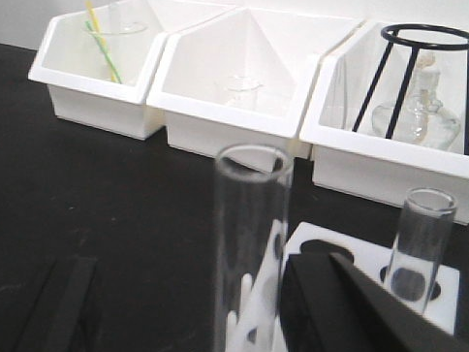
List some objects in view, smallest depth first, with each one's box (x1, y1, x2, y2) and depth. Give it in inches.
clear glass beaker: [385, 188, 456, 314]; 6.0 in
glass alcohol burner: [372, 51, 460, 150]; 17.9 in
clear glass beaker: [224, 75, 263, 111]; 19.5 in
clear glass beaker: [84, 20, 151, 85]; 22.5 in
white plastic bin: [147, 8, 361, 156]; 25.4 in

